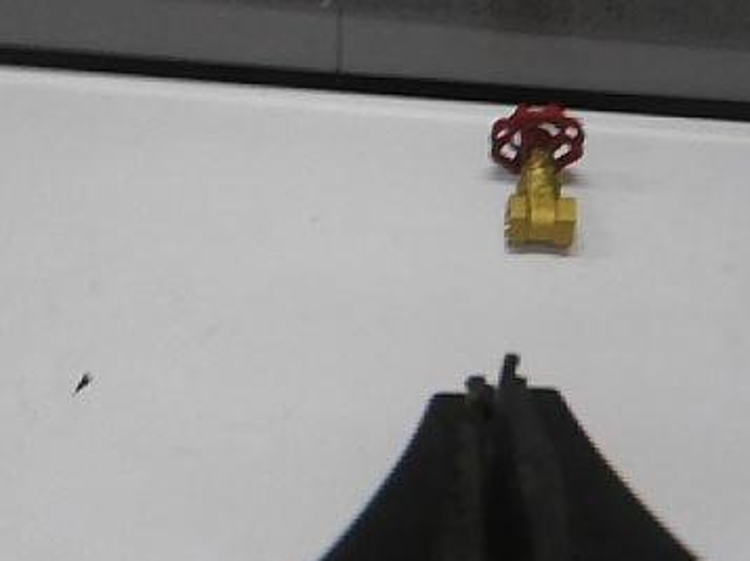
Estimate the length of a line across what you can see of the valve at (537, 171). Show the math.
Physical span ≈ 7.4 cm
Edges: (537, 106), (537, 242)
Span in pixels = 242 − 106 = 136 px
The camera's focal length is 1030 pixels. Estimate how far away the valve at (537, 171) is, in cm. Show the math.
Distance = focal length × physical span / span in pixels = 1030 × 7.4 / 136 = 56.0 cm
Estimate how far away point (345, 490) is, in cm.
40.4
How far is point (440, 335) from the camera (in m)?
0.475
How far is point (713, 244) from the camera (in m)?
0.544
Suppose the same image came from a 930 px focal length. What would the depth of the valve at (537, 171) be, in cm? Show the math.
Distance = focal length × physical span / span in pixels = 930 × 7.4 / 136 = 50.6 cm
